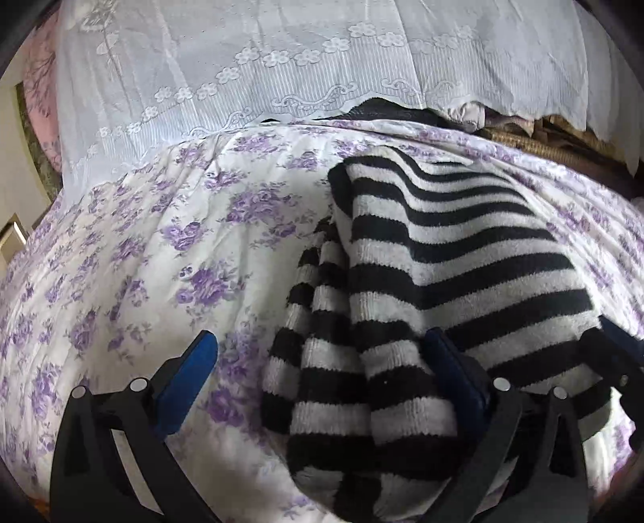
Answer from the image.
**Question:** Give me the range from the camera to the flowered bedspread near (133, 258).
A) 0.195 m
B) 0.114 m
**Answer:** A

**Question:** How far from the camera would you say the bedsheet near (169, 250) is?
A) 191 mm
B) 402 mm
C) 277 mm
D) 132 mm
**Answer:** A

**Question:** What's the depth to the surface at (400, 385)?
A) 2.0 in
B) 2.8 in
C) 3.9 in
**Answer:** B

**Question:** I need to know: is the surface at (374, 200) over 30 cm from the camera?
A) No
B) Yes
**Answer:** A

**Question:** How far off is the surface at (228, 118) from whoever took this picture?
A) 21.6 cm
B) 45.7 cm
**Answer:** B

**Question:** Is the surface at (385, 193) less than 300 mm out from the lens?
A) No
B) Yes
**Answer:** B

